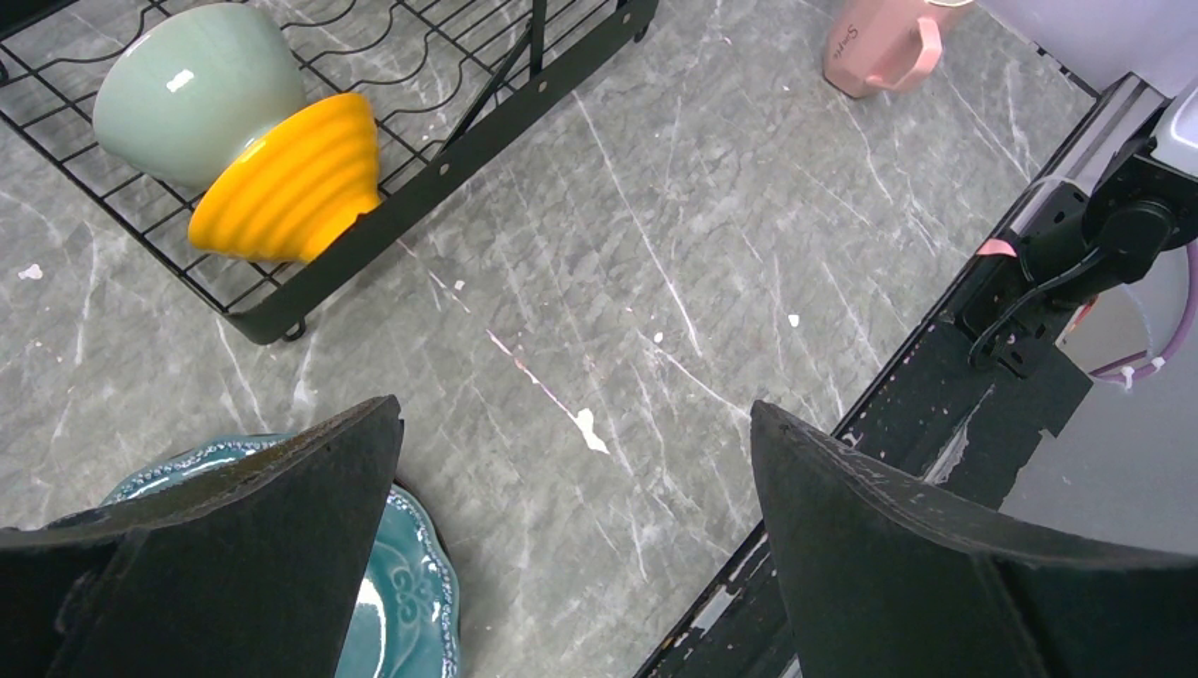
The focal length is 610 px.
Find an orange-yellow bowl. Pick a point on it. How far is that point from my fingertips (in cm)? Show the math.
Where the fingertips would meet: at (572, 414), depth ~ 14.9 cm
Orange-yellow bowl: at (293, 191), depth ~ 31.5 cm
Ahead = object depth - fingertip depth = 31.5 - 14.9 = 16.6 cm
Right of the fingertips ~ -15.2 cm
Down from the fingertips ~ -9.6 cm
Distance = sqrt(ahead**2 + right**2 + down**2) = sqrt(16.6**2 + (-15.2)**2 + (-9.6)**2) = 24.5 cm
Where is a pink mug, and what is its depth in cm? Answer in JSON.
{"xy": [883, 38], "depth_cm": 46.6}
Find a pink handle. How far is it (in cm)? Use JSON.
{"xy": [930, 28], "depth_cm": 43.6}
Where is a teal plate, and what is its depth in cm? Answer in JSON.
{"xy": [401, 639], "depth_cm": 31.1}
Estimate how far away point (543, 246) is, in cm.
43.9
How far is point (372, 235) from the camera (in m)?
0.368
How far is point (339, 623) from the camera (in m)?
0.116
